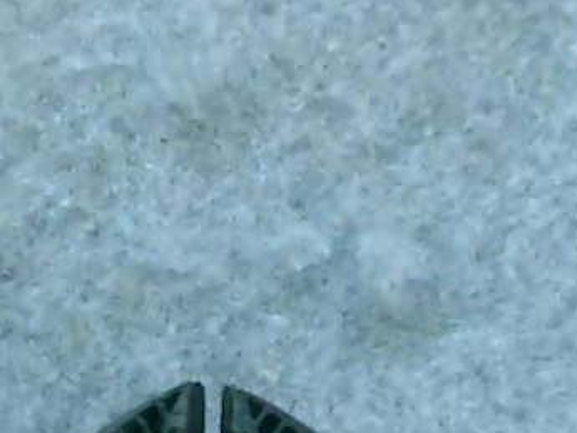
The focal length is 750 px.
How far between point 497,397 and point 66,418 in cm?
8.3

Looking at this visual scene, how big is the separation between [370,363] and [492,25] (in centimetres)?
7.4

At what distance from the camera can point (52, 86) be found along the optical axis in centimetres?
17.2

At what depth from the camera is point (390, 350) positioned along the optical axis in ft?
0.467

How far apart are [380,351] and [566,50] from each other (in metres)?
0.071

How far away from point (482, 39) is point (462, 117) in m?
0.018

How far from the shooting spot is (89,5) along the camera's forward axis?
0.584 ft

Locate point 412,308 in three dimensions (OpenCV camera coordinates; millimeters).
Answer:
(24, 18, 144)

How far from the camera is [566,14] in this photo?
15.9 cm

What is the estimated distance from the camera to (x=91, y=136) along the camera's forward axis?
166mm

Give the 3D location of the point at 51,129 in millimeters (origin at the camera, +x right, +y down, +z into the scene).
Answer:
(-53, -19, 168)

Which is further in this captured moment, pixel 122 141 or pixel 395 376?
pixel 122 141

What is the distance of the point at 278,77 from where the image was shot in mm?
164

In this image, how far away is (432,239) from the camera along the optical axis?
14.8cm

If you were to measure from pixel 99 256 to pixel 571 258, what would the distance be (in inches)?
3.68

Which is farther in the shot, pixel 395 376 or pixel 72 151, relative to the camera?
pixel 72 151

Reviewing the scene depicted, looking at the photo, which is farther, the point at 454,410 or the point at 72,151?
the point at 72,151

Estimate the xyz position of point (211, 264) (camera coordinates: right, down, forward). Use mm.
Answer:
(-16, 10, 153)

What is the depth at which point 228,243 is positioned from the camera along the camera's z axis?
15.4 centimetres

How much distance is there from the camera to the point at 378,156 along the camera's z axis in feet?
0.509
